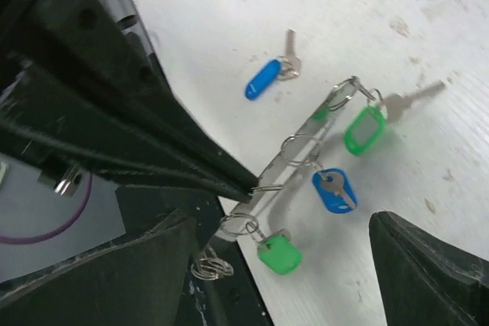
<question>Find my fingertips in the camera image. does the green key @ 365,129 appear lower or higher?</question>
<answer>higher</answer>
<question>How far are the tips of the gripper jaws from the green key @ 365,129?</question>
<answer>roughly 5.9 inches</answer>
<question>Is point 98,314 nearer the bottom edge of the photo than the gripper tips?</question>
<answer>yes</answer>
